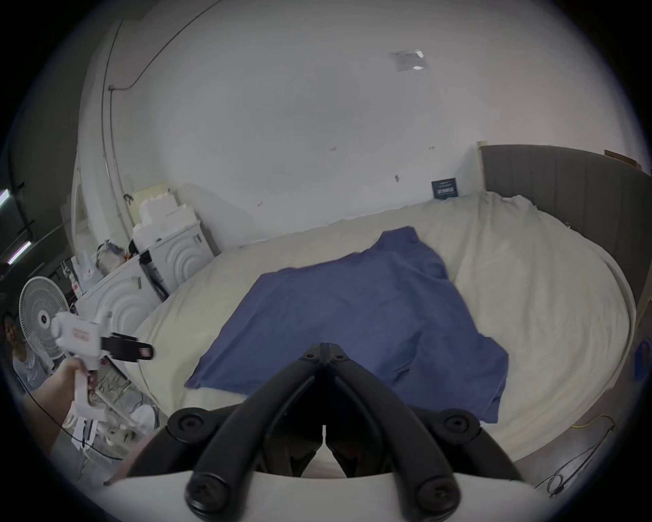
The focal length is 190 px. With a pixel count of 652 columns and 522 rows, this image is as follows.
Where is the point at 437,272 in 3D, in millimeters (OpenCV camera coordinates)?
(277, 27, 427)

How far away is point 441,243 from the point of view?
0.551 meters

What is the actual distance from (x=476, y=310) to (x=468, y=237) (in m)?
0.334

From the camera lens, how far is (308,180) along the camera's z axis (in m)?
1.219

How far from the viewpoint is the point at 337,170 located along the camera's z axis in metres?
1.153

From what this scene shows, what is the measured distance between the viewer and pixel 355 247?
732 millimetres

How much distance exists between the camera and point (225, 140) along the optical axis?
1.159 m

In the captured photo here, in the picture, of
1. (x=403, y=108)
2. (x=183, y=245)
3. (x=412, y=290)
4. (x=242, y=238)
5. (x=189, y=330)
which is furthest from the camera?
(x=242, y=238)

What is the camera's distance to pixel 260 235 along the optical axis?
148.3cm

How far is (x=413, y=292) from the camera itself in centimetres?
40.3

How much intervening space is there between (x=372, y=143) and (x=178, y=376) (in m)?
1.413

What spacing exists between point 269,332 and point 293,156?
44.64 inches

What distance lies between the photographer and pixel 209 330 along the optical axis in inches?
20.27

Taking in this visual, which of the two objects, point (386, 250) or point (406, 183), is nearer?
point (386, 250)

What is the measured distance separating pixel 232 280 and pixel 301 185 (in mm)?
782

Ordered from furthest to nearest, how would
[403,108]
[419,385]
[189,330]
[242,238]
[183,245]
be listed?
[242,238] → [183,245] → [403,108] → [189,330] → [419,385]

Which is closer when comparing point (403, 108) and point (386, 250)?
point (386, 250)

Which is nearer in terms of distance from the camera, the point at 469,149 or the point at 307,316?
the point at 307,316

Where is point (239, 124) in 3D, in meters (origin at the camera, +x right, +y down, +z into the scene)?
(-0.631, -1.002, 1.086)

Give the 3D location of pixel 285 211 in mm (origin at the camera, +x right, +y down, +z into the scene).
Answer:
(-299, -362, 1352)

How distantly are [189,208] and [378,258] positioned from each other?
64.59 inches

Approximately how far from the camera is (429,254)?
0.507 metres

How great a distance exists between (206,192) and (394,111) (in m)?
1.575
